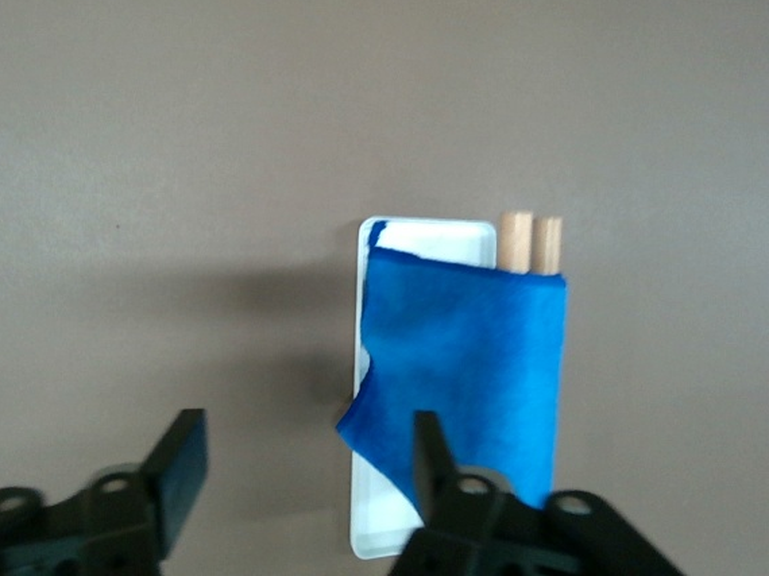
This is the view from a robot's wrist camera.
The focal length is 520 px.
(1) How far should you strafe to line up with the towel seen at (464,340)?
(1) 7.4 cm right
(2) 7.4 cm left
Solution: (1)
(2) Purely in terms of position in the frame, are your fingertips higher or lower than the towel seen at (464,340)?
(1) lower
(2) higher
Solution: (1)
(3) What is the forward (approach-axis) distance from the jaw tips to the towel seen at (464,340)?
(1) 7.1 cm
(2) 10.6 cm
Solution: (2)
